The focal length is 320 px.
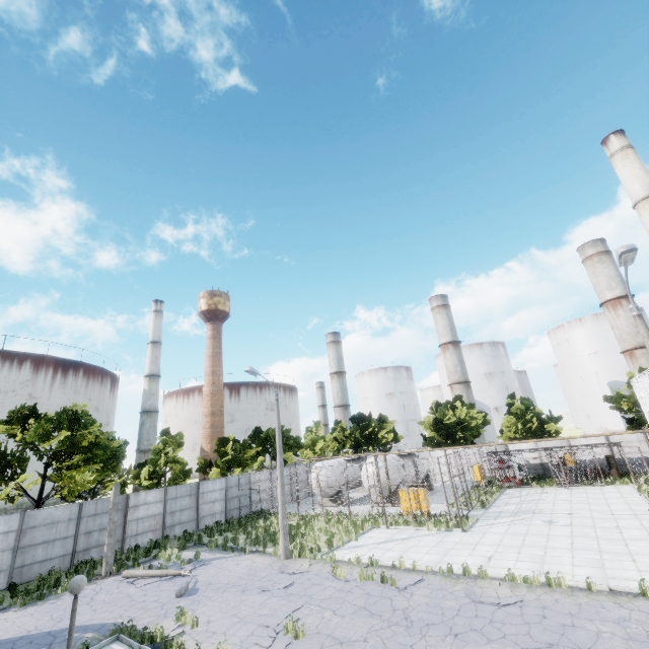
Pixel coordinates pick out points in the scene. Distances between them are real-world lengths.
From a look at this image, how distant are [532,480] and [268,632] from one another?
98.2 ft

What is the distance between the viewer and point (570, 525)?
1764cm

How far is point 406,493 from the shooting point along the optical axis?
22.4 m

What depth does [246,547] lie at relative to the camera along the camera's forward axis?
63.5 ft

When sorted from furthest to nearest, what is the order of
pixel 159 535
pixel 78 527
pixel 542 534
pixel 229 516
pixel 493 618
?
1. pixel 229 516
2. pixel 159 535
3. pixel 78 527
4. pixel 542 534
5. pixel 493 618

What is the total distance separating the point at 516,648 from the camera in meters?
8.45

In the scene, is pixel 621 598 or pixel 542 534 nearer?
pixel 621 598

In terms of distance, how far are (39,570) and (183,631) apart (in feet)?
48.2

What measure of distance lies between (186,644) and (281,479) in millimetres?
8700

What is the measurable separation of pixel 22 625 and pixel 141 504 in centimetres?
1114

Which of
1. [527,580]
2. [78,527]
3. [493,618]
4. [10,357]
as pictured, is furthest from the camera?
[10,357]

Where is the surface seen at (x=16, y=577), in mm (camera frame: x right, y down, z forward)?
(-17190, 14132, 18125)

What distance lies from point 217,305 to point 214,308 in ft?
3.40

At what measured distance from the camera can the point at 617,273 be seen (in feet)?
227

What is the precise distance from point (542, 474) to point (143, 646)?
121 feet

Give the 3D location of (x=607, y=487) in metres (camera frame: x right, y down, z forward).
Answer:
(22.67, 13.02, 25.95)

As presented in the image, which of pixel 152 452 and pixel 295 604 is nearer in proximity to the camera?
pixel 295 604

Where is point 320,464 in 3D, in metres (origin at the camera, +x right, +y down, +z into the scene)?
(-0.34, 13.55, 31.31)

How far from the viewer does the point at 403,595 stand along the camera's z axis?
12.0 metres

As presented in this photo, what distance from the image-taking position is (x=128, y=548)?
22.0m

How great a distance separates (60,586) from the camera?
53.7ft

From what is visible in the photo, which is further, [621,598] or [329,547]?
[329,547]

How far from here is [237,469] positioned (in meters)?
33.9
